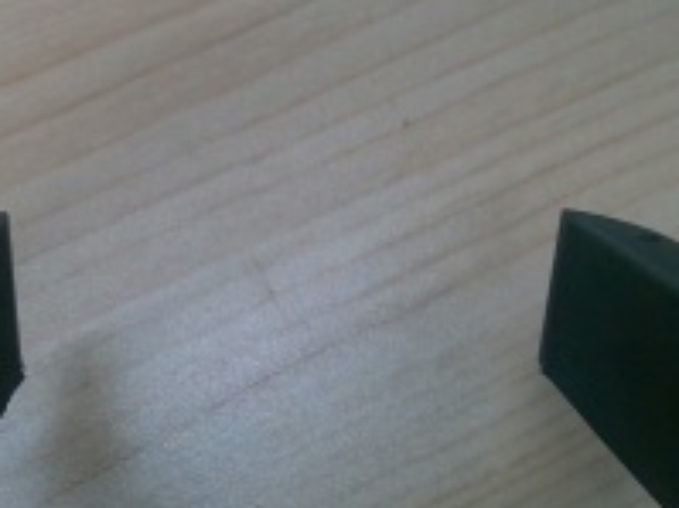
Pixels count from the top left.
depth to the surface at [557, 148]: 14 cm
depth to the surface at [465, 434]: 12 cm
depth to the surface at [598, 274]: 9 cm
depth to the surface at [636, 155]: 14 cm
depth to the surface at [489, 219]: 14 cm
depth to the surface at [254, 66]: 14 cm
